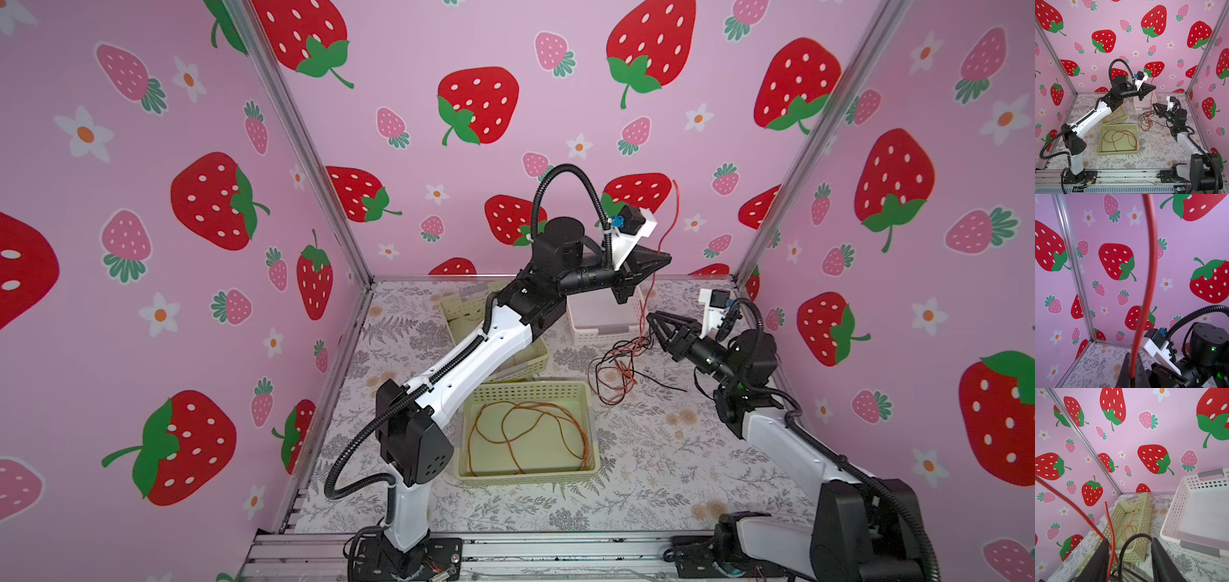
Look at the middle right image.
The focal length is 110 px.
Has pixel (1120, 271) got more than 100 centimetres of space between it and the camera? -> no
Not the pixel distance, the real one: how far is pixel (1112, 225) from pixel (1127, 228)? Reply in plain English. -> Just about 7.2 centimetres.
Pixel (1055, 248) is less than 100 centimetres from camera, true? -> yes
